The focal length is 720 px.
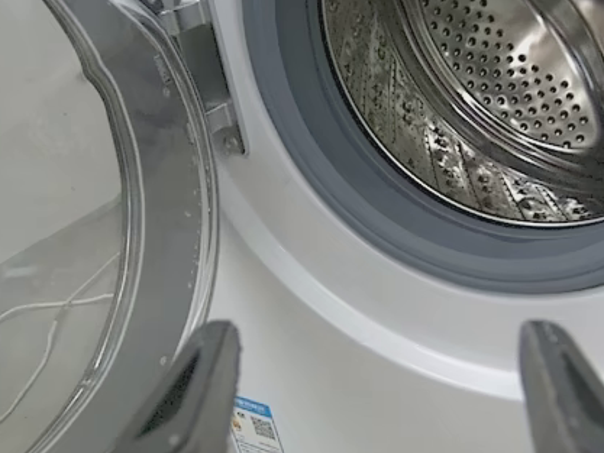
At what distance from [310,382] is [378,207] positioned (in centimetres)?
18.8

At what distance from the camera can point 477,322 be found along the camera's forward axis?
51.9 cm

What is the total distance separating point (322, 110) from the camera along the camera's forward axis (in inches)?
21.81

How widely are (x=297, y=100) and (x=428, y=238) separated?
13.7 centimetres

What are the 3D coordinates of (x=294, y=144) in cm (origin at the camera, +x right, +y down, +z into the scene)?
(-0.5, -6.1, 54.6)

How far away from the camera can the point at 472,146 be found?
2.682 ft

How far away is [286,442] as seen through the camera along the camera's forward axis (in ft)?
2.310

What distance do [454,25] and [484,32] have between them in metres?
0.037

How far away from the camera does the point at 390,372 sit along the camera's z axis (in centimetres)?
57.2

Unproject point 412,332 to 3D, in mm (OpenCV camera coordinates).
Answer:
(86, 83, 559)

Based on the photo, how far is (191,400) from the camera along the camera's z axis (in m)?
0.093

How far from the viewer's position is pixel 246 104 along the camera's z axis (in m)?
0.552

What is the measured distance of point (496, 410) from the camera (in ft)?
1.726

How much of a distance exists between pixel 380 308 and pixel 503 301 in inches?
4.26

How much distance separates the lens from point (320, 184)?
0.550m

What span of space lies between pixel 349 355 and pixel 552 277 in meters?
0.192

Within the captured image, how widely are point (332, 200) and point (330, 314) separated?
9.8cm

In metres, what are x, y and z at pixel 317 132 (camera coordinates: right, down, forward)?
(0.012, -0.069, 0.543)
